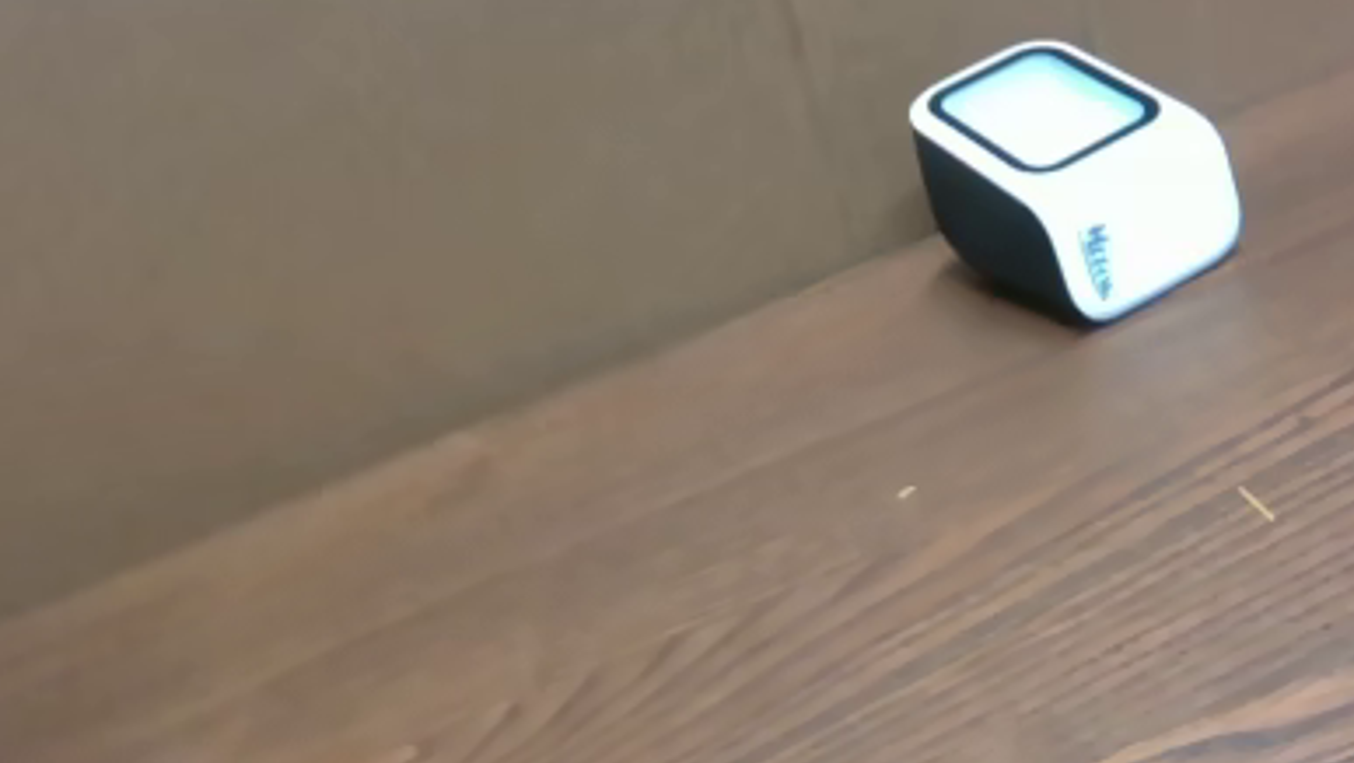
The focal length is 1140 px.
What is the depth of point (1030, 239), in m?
0.477
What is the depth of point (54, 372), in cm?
62.4
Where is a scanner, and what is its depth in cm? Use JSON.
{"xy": [1075, 183], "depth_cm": 46.2}
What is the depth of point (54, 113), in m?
0.561
